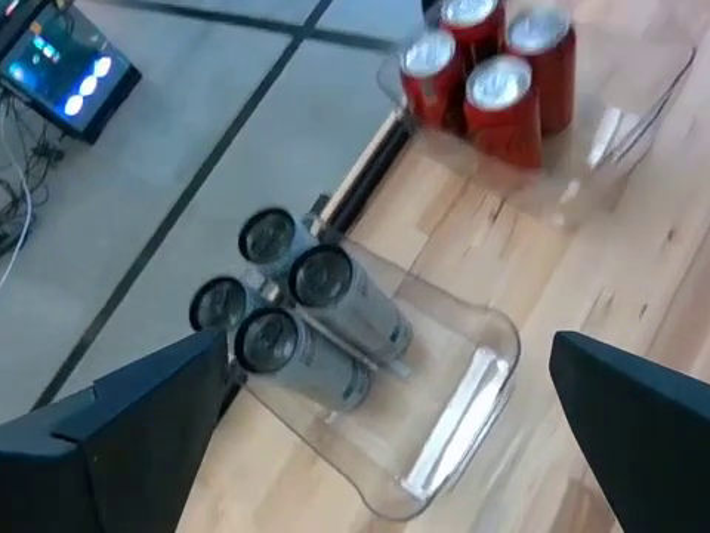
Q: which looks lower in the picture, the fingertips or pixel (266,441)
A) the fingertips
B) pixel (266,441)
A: B
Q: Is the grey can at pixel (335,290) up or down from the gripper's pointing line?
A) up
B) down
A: B
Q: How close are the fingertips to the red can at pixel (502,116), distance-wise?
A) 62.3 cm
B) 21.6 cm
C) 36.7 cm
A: C
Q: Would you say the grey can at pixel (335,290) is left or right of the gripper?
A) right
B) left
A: B
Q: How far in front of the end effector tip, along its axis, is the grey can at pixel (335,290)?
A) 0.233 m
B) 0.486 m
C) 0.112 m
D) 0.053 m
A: A
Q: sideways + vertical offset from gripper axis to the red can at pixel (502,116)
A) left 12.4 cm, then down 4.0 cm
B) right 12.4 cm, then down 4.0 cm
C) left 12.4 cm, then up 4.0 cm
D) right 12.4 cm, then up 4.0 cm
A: D
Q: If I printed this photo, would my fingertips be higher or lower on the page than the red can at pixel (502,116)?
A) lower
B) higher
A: A
